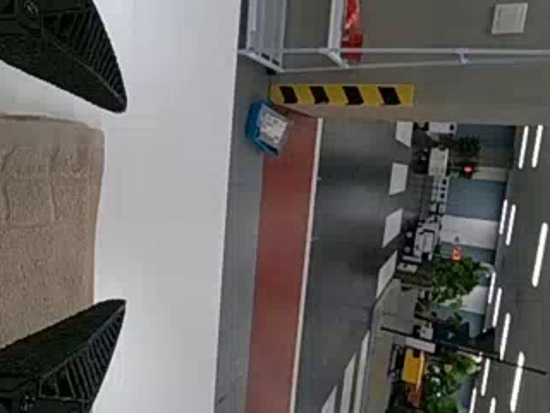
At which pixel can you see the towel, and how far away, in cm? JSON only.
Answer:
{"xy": [33, 214], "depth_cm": 24.9}

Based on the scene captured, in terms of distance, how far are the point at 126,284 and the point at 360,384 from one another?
21.339ft

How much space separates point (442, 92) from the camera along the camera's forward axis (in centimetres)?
175.8

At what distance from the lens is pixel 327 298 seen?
3.925 metres

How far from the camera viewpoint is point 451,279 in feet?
28.097

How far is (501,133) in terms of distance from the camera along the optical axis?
42.730ft

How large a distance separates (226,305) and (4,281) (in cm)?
191.1

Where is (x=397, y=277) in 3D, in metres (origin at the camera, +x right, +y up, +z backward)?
(2.746, -1.596, -8.329)

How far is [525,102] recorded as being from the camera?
1.629 meters

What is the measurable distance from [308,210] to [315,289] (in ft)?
2.838

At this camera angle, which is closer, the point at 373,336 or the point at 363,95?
the point at 363,95

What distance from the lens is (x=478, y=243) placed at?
13932 millimetres

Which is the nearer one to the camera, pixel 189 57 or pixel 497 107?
pixel 189 57

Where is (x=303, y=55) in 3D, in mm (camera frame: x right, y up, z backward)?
(153, 814, -2007)

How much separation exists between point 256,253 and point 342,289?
2358mm

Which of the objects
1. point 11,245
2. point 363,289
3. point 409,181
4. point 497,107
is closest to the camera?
point 11,245

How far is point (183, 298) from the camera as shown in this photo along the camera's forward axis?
16.53 inches

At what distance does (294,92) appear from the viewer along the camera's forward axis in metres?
2.094
